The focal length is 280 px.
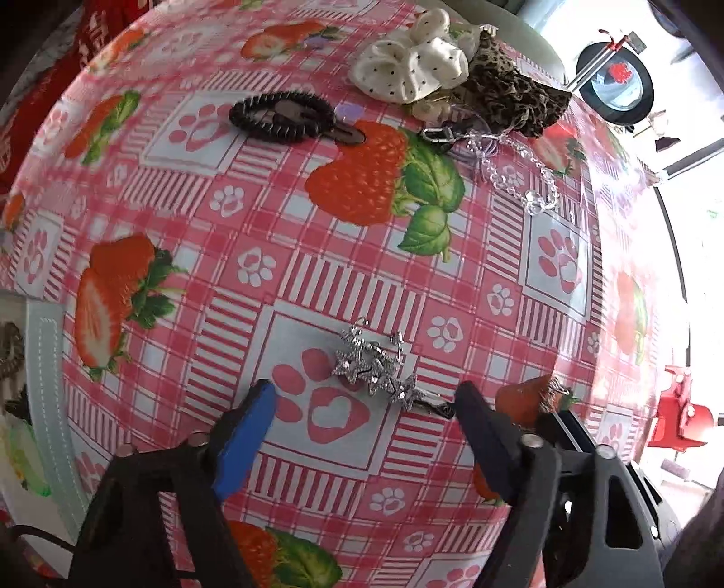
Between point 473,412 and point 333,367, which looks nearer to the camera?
point 473,412

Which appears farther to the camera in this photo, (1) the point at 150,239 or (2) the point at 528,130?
(2) the point at 528,130

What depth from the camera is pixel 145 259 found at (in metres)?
0.112

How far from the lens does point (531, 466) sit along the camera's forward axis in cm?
6.1

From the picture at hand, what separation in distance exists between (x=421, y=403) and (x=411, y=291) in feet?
0.180

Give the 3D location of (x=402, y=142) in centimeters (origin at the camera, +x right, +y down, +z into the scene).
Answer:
(2.2, -10.0, 14.4)

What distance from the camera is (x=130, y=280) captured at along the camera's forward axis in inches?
4.32

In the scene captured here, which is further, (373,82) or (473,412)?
(373,82)

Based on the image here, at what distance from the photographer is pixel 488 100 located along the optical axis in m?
0.143

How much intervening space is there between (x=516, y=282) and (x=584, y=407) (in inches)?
4.38

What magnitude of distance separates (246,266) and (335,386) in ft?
0.228

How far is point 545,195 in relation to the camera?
0.160 meters

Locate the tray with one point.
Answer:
(45,371)

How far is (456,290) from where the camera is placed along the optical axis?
13.8 centimetres

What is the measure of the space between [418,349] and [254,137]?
14.8 centimetres

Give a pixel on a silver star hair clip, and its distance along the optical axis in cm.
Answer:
[376, 367], 12.6 cm

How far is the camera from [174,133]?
0.398 ft

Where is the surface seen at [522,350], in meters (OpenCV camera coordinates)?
(0.091, 0.024, 0.142)

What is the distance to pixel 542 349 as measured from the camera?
144mm
